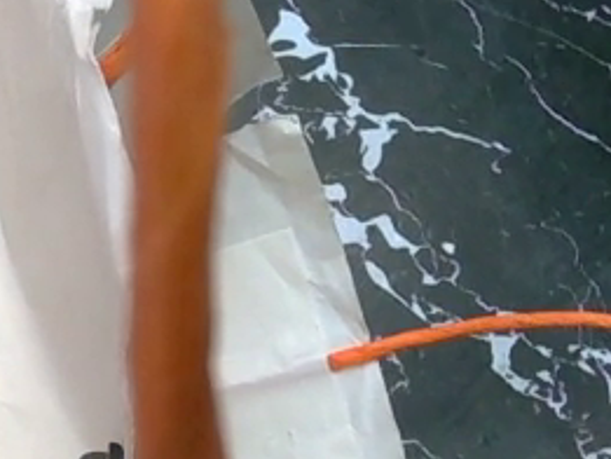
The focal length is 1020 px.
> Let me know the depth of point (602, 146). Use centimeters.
Approximately 38.3 cm.
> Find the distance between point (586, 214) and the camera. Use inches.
It's about 14.7 in away.
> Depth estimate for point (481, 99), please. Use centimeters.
About 38.3 cm from the camera.
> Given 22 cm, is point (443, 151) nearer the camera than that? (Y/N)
N.
